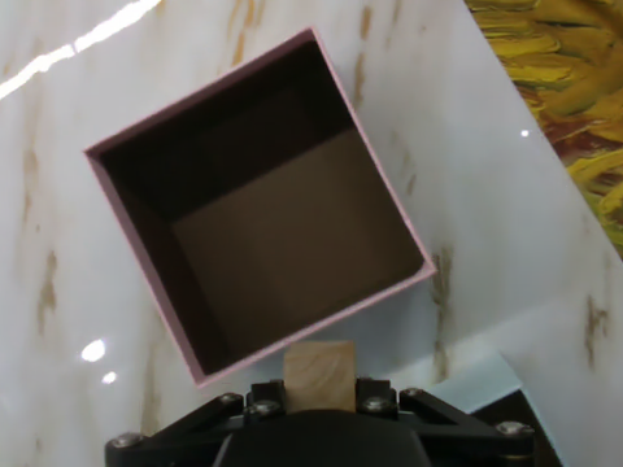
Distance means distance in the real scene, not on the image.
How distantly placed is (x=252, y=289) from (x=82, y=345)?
4.85 inches

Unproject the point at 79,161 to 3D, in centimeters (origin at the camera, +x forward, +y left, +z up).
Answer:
(40.0, 15.5, 4.8)

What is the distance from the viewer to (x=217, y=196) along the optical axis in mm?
385

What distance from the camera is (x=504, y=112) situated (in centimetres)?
36.1

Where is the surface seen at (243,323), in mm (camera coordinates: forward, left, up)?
(384, 44, -59)

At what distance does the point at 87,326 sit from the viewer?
40.1cm

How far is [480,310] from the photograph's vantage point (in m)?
0.365

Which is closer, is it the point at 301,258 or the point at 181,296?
the point at 181,296

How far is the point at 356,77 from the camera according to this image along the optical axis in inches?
14.70

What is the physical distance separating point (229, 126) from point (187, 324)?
130 mm

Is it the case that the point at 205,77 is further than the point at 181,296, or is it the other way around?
the point at 205,77

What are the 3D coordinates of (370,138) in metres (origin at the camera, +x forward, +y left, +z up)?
(0.373, -0.038, 0.061)

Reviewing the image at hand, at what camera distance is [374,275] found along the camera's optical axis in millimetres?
372

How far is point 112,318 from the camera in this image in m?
0.399

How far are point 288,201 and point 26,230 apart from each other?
18.1cm

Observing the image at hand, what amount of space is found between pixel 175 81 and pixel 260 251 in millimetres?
125

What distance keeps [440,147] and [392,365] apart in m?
0.142

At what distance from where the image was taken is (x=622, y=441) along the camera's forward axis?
13.93 inches

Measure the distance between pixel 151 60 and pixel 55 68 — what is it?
6.7 cm

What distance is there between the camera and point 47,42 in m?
0.402

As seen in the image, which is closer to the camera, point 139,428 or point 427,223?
point 427,223
